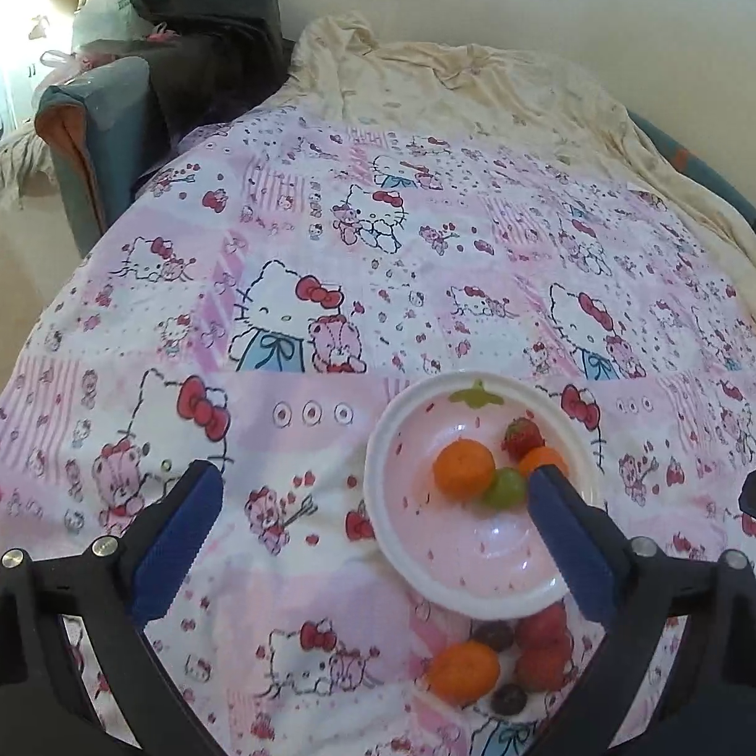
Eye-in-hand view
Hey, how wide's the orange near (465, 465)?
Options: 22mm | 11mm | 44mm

44mm

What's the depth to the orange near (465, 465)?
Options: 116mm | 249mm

249mm

